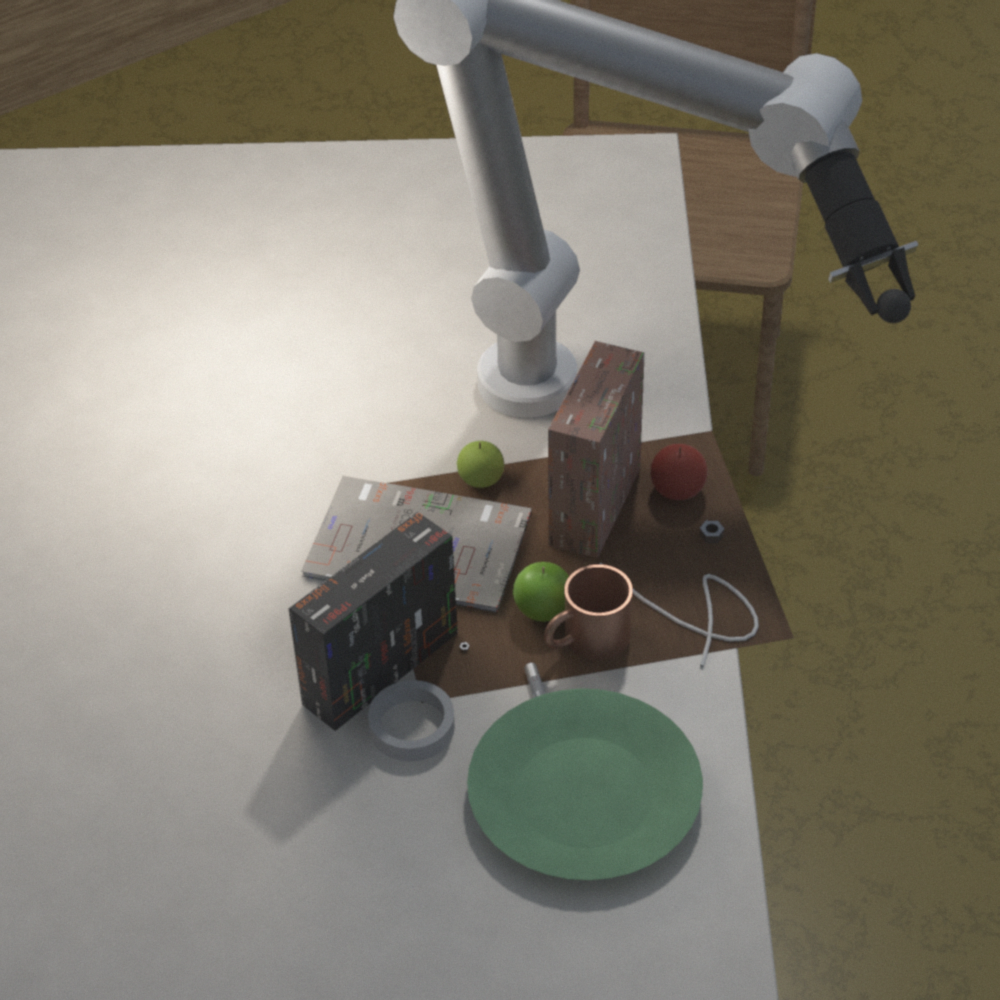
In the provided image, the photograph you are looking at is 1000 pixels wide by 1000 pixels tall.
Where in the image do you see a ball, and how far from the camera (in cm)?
(893, 306), 241.7 cm

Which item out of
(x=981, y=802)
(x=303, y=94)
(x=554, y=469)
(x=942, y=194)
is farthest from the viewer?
(x=303, y=94)

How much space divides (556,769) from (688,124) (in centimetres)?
252.6

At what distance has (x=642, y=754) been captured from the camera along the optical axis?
2.384 meters

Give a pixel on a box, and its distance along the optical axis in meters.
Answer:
[374, 620], 2.364 meters

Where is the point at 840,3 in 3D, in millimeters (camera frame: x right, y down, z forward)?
(792, -1155, 4926)

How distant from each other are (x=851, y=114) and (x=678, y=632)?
2.118 feet

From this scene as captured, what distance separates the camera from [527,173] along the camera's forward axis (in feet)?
8.448

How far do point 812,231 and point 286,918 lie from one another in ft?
8.133

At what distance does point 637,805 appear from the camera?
7.672 ft

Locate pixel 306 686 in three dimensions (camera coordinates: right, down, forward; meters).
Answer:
(-0.220, 0.212, 2.411)

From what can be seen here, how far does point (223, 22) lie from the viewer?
4901 mm

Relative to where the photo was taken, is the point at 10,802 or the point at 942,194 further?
the point at 942,194

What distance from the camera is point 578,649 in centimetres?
248.7

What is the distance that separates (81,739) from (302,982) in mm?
422

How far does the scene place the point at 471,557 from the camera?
259.4cm

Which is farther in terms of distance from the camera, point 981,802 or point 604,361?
point 981,802

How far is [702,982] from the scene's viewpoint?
2.187m

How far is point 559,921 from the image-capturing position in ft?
7.355
